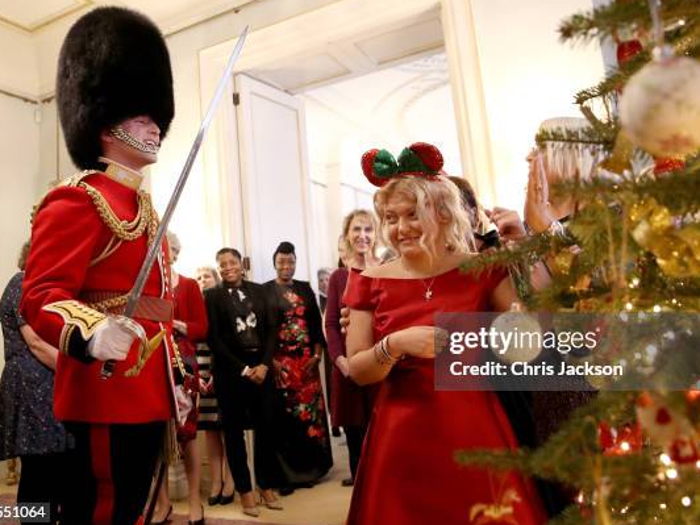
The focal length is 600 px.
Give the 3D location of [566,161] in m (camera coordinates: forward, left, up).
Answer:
(1.13, -0.41, 0.19)

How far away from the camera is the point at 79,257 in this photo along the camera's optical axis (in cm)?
131

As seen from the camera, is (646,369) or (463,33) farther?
(463,33)

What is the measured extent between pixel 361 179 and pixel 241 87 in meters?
5.10

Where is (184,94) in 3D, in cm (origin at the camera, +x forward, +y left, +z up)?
(446, 121, 124)

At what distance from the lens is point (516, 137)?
3.26m

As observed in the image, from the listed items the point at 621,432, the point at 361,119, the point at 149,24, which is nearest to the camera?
the point at 621,432

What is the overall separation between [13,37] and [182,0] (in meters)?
1.72

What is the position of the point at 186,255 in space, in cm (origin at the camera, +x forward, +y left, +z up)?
(434, 117, 5)

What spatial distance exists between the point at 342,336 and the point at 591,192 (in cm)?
249

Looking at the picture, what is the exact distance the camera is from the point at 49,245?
1300mm

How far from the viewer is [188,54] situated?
14.7ft

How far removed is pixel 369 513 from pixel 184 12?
4171 mm

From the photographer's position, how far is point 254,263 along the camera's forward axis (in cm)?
421

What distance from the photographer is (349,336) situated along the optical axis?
151 cm

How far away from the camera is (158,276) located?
59.0 inches

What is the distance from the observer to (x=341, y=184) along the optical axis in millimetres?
8698

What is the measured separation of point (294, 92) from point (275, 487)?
2.95m

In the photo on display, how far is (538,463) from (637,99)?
0.37m

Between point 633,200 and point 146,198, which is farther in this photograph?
point 146,198

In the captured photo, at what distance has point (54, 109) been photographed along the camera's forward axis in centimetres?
530

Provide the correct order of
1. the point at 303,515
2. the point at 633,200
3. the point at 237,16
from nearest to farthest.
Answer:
the point at 633,200 < the point at 303,515 < the point at 237,16

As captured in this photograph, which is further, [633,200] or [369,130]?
[369,130]
